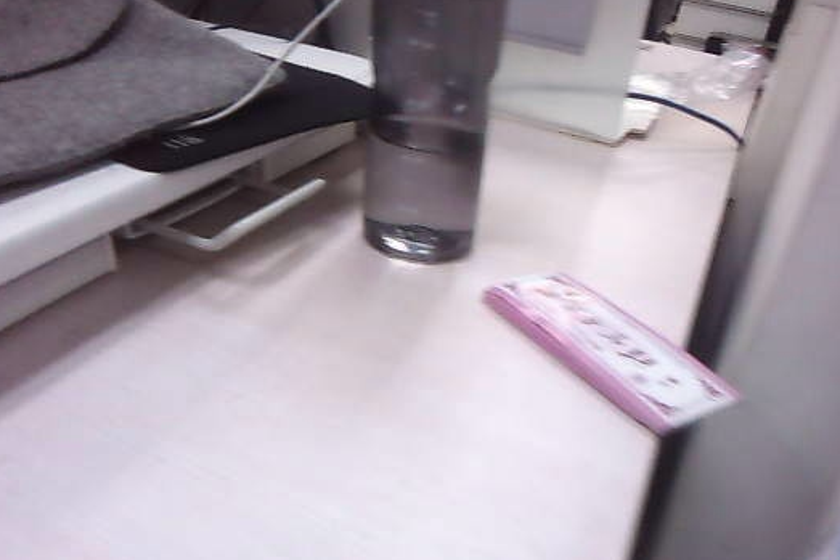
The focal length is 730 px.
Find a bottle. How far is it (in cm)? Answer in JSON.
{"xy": [437, 15], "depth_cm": 36.7}
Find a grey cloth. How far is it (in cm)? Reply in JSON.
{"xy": [63, 90], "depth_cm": 38.0}
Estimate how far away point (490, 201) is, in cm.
53.7
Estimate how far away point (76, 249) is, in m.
0.33
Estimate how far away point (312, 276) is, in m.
0.41
